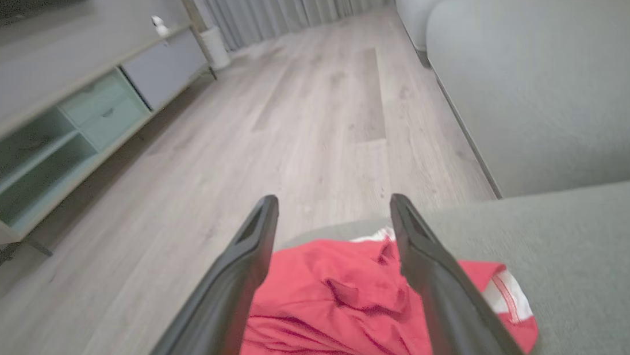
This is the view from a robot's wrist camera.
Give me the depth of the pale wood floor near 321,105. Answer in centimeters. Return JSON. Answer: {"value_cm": 157.2}
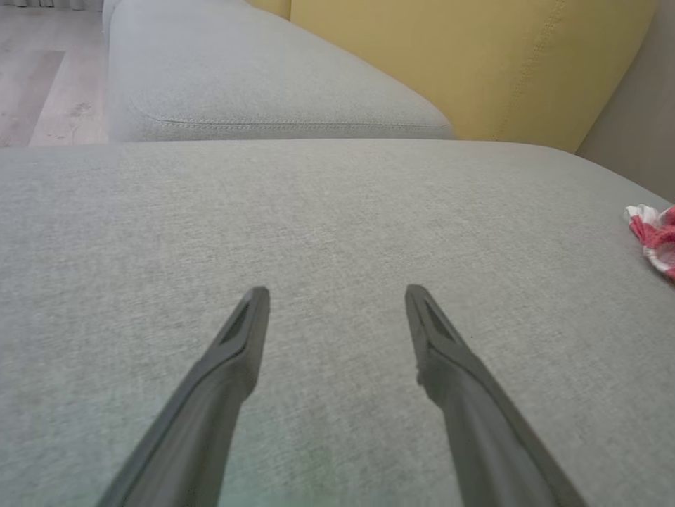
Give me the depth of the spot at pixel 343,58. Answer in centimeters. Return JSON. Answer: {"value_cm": 75.7}
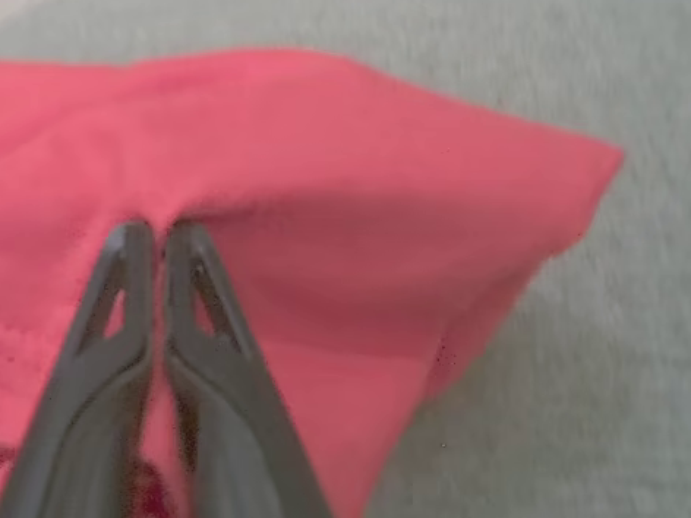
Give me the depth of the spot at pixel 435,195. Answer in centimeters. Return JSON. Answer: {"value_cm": 13.3}
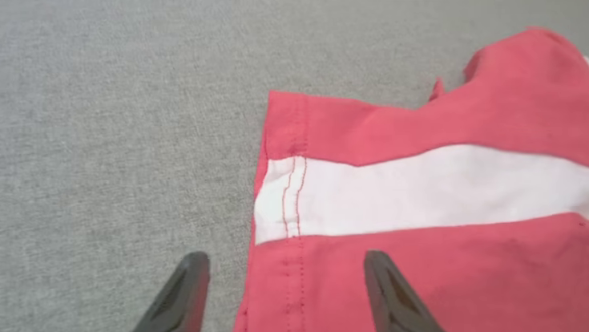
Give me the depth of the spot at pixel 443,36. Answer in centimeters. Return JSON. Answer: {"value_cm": 28.2}
